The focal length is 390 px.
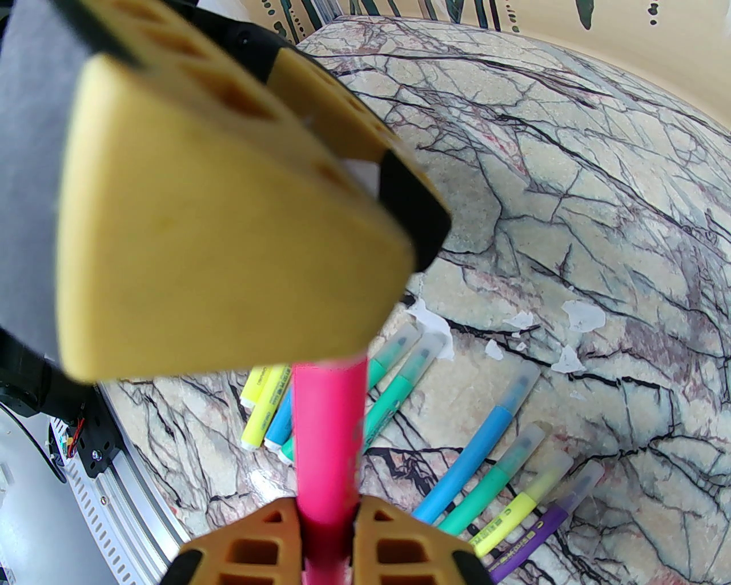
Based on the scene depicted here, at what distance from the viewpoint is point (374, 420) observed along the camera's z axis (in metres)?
0.242

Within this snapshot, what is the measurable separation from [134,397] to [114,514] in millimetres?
131

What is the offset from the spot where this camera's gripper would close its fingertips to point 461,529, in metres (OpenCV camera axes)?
(0.079, 0.094, 0.100)

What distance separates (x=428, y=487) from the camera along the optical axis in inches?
8.64

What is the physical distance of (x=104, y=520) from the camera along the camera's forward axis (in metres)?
0.292

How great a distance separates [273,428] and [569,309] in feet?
0.755

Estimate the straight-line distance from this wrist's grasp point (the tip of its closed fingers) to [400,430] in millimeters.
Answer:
167

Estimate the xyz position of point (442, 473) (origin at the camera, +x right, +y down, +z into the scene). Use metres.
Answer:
(0.074, 0.114, 0.221)

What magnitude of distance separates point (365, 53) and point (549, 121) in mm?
301

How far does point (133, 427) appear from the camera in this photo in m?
0.330

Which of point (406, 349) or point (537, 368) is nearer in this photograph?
point (537, 368)

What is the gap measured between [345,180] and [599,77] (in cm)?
49.9

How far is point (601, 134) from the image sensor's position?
281mm

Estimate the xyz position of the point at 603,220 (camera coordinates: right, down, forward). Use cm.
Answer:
(22.7, -6.3, 24.8)

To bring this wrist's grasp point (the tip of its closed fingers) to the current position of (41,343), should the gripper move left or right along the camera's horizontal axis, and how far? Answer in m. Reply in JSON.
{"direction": "left", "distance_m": 0.036}

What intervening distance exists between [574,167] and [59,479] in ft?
2.141

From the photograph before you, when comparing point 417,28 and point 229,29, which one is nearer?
point 229,29

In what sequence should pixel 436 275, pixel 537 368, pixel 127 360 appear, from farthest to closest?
pixel 436 275 → pixel 537 368 → pixel 127 360

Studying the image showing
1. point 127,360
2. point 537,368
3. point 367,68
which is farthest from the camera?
point 367,68

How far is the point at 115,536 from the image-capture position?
0.280 meters

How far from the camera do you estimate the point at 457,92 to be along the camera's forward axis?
1.227 ft

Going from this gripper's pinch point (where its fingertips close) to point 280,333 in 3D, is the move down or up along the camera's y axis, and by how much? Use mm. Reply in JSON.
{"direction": "up", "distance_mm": 45}

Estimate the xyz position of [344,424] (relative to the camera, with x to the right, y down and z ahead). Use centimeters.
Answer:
(0.3, 2.4, 7.0)

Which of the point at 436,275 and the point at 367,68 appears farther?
the point at 367,68

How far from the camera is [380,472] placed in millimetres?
236

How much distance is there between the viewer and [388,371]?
262mm

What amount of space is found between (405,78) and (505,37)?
0.183 m
